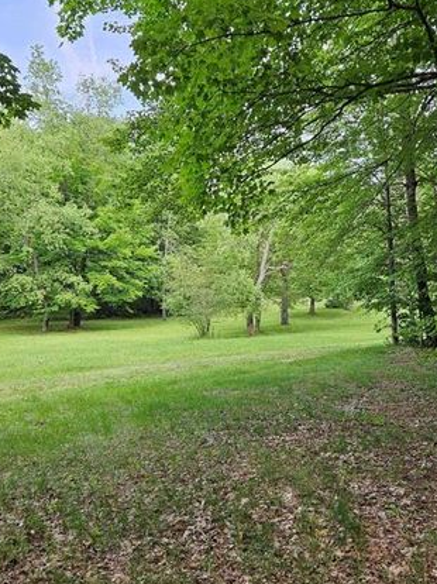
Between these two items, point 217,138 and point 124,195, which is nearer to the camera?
point 217,138

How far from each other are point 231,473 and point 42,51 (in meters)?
43.9

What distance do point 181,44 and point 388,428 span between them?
5.62 m

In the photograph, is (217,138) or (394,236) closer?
(217,138)

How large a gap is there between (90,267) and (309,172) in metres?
29.4

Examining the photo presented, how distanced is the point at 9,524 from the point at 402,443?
4596 millimetres

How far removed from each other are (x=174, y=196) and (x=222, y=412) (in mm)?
3751

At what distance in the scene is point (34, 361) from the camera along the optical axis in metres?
18.5

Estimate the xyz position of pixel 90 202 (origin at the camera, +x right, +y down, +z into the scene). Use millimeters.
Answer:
(-10529, -7409, 44140)

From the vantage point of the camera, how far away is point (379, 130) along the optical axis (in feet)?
29.5

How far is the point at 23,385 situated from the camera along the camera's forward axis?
13530 mm

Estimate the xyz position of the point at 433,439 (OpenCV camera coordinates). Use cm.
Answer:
(279, 191, 660)

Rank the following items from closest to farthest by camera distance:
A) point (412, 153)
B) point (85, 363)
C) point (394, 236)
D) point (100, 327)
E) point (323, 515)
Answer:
1. point (323, 515)
2. point (412, 153)
3. point (394, 236)
4. point (85, 363)
5. point (100, 327)

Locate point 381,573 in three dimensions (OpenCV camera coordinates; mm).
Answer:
(1197, 2067, 3752)

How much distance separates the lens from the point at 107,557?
14.2ft

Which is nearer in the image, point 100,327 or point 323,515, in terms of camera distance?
point 323,515

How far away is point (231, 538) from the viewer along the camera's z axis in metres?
4.49

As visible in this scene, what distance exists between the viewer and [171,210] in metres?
8.97

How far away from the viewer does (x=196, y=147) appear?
543 centimetres

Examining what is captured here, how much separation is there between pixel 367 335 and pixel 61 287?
69.1 feet

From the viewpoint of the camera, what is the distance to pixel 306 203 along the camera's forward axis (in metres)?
8.53

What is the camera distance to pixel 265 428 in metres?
7.88

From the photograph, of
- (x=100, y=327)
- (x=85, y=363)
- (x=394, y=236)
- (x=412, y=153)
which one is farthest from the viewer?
(x=100, y=327)
